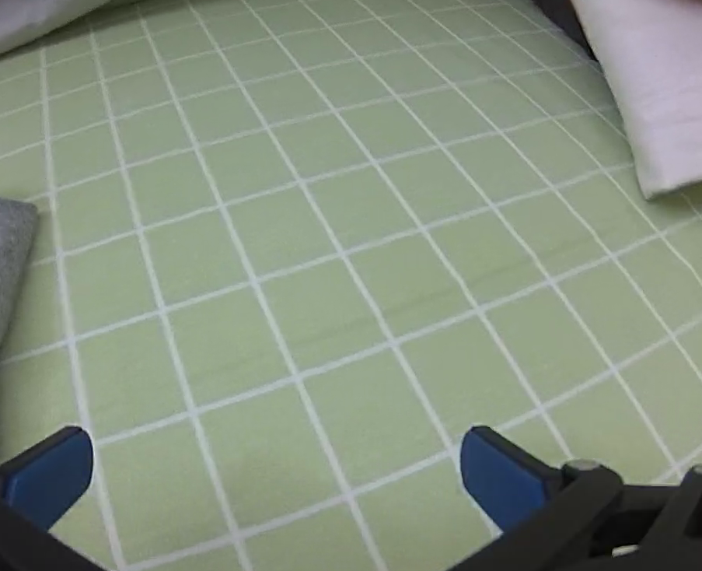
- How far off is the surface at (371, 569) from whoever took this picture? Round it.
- 0.16 m or so.
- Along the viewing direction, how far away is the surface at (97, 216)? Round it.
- Approximately 0.24 m.
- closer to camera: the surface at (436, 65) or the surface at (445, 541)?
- I'd say the surface at (445, 541).
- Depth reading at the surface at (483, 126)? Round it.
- Maybe 0.29 m.
